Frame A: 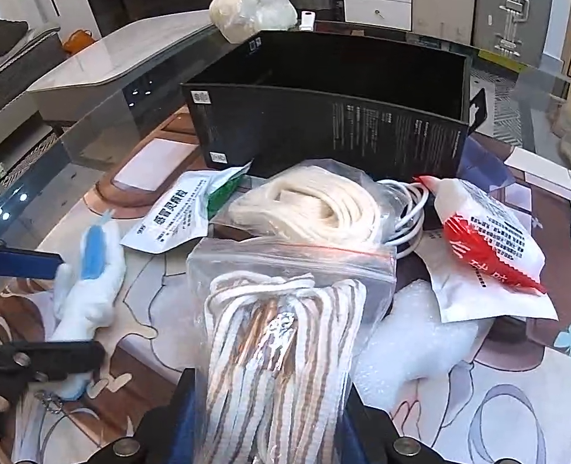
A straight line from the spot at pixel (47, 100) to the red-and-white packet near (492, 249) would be 122.6 centimetres long.
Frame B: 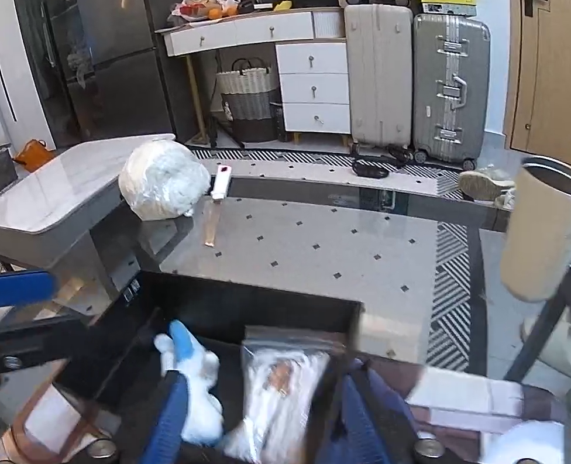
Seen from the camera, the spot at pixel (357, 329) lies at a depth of 19.9 centimetres.
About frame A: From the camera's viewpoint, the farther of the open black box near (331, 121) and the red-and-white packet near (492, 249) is the open black box.
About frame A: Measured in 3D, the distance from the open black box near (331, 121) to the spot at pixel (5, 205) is 35.2 centimetres.
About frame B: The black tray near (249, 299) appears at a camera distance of 24.3 centimetres.
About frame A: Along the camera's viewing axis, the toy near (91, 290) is 17.7 centimetres out.
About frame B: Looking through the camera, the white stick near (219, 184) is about 53.2 centimetres away.
